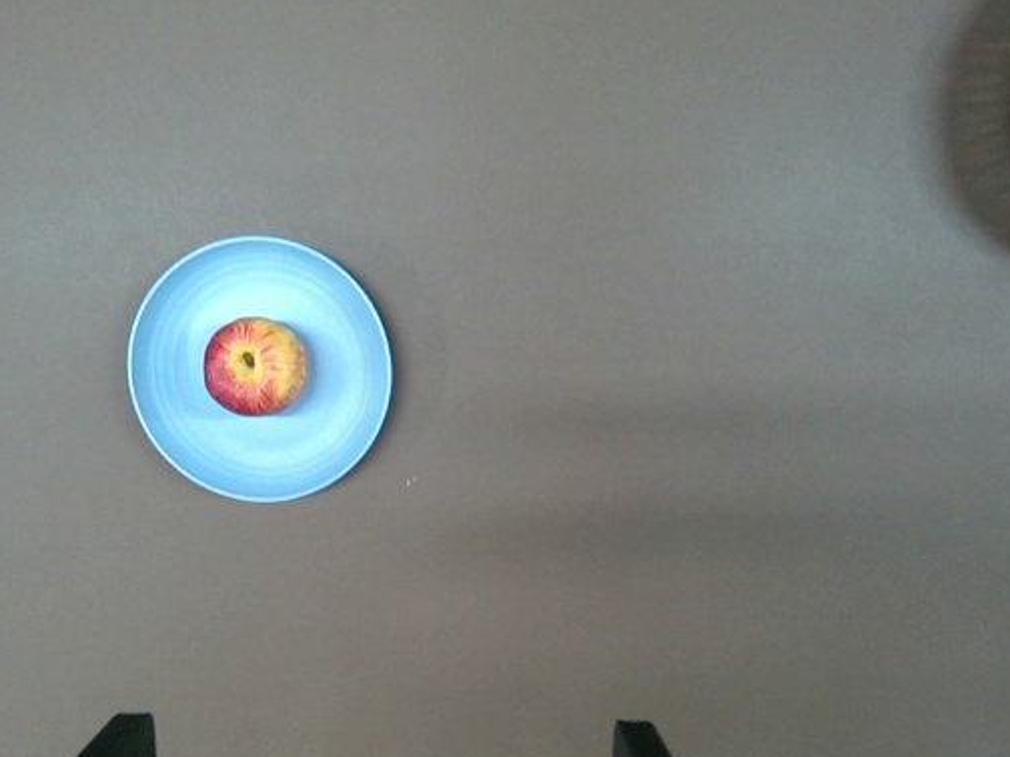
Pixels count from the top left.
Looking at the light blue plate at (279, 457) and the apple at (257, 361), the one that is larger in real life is the light blue plate.
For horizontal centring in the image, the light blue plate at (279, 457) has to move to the right.
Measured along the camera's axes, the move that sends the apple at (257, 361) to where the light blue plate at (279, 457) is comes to 0 cm to the right, 7 cm down and 7 cm forward.
